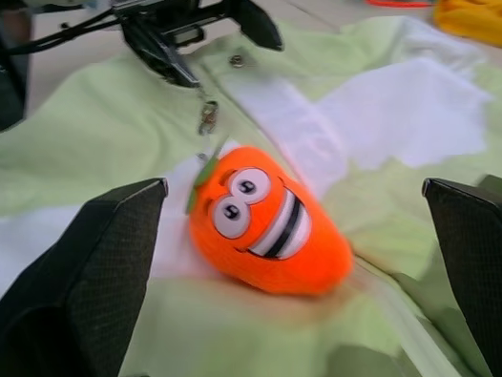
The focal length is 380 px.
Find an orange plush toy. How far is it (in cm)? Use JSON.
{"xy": [258, 226], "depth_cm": 16.9}
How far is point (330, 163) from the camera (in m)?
0.279
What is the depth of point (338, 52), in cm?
42.2
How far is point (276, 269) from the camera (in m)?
0.173
